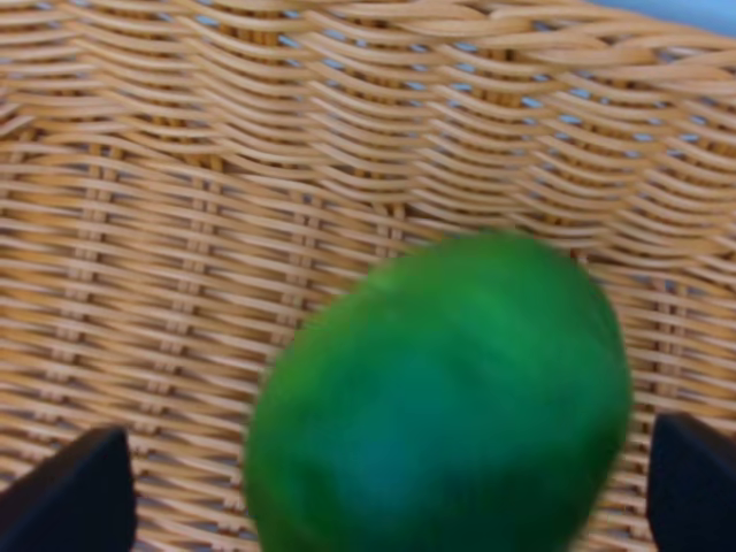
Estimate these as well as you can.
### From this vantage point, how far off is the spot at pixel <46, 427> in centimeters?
approx. 19 cm

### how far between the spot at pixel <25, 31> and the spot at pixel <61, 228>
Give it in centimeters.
approx. 5 cm

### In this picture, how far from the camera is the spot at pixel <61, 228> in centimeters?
approx. 19 cm

